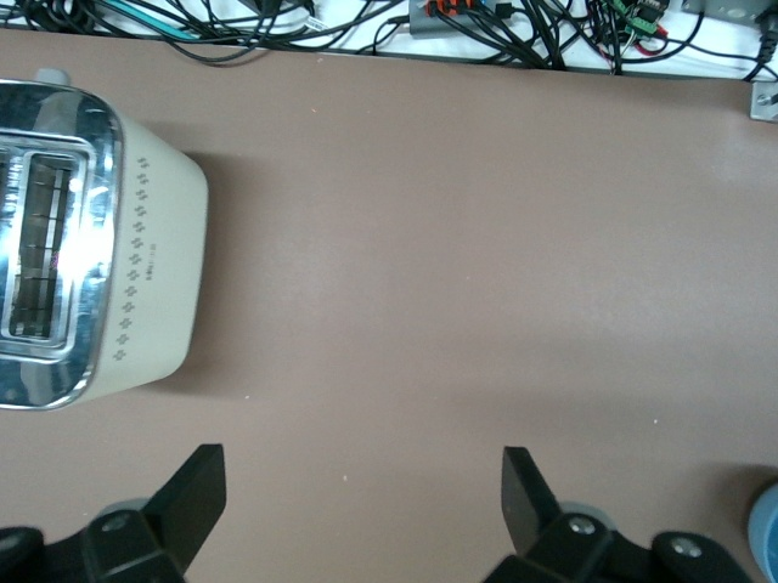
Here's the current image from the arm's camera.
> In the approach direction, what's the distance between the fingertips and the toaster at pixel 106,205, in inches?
Approximately 7.8 in.
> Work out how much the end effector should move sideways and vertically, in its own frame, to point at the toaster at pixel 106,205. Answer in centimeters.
20.5 cm left, 11.4 cm up.
